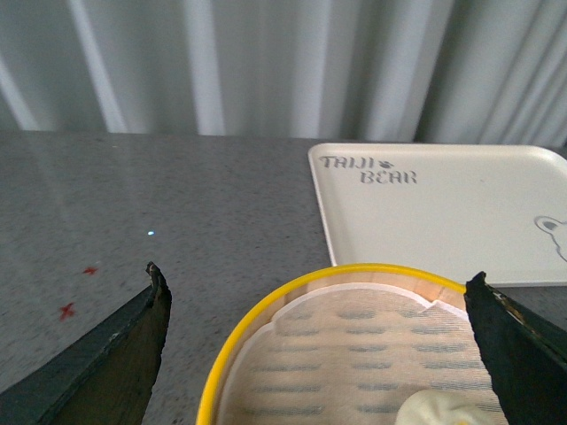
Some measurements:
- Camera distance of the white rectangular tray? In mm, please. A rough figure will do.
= 345
